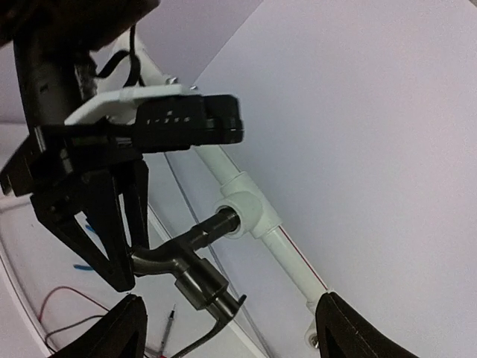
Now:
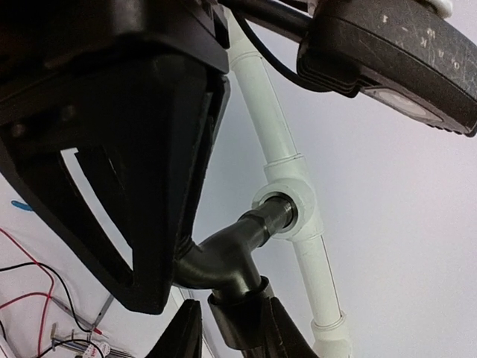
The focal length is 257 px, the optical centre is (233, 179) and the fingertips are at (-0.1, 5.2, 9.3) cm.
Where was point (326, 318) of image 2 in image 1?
[314, 294]
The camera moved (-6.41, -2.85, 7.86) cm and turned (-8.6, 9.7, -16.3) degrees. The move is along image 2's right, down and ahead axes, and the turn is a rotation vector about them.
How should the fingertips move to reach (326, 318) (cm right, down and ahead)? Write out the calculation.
Same point in image 1: (314, 294)
Lens distortion: too large to triangulate
Depth ~ 20.1 cm
Right of the camera ~ 8.6 cm
Down from the camera ~ 12.8 cm
From the fingertips = (right, down, depth) - fingertips = (8.6, 12.8, 20.1) - (-0.1, 5.2, 9.3) = (8.7, 7.6, 10.8) cm
Between the fingers? no
